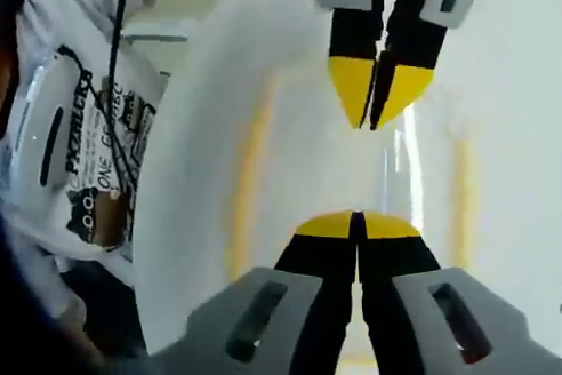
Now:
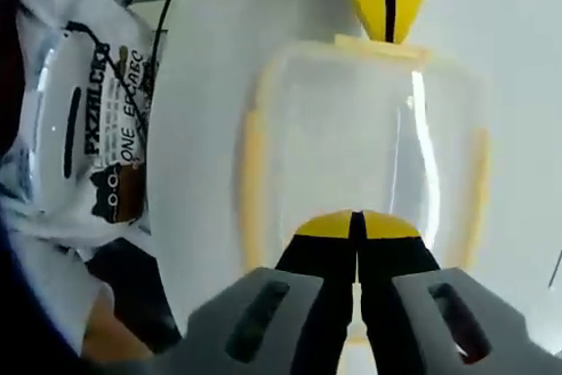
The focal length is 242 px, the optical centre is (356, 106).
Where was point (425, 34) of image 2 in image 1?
hidden
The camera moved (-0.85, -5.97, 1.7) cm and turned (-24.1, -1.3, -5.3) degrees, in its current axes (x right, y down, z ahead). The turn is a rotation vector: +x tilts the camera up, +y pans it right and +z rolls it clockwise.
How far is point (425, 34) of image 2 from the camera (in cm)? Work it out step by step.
Same point in image 1: hidden, so can't triangulate
Depth ~ 22.4 cm
